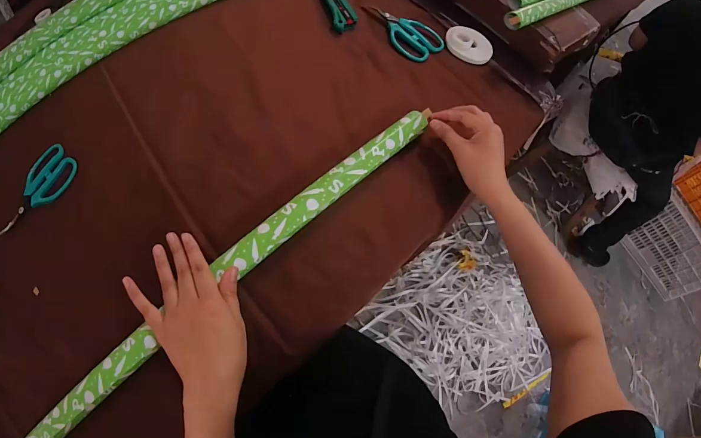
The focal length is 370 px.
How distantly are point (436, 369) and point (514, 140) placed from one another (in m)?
0.815

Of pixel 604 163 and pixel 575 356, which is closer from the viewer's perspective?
pixel 575 356

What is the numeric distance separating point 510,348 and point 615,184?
676 mm

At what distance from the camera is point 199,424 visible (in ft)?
0.898

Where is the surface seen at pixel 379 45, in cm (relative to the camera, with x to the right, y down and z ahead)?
(4.4, -27.1, 52.7)

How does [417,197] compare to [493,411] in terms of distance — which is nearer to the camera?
[417,197]

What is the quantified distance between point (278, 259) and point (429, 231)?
0.588 feet

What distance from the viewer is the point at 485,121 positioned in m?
0.401

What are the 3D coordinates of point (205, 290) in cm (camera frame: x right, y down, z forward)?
(-13.1, 6.4, 31.1)

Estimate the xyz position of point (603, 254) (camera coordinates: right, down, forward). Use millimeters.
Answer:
(1094, 141, 1312)

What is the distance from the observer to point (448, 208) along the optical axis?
0.442m

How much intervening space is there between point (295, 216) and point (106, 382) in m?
0.260

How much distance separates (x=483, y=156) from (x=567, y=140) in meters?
0.880

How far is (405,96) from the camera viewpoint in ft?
1.645

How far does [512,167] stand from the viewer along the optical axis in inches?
55.94

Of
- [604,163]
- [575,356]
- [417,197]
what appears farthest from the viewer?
[604,163]

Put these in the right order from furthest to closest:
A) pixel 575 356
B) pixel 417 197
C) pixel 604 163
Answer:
pixel 604 163 > pixel 417 197 > pixel 575 356

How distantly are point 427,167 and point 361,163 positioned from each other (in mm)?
97

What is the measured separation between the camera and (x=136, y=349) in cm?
29.3

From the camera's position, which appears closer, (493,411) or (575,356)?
(575,356)

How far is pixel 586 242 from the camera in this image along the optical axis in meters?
1.325

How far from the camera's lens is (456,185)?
453 millimetres

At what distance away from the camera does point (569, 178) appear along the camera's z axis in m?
1.462
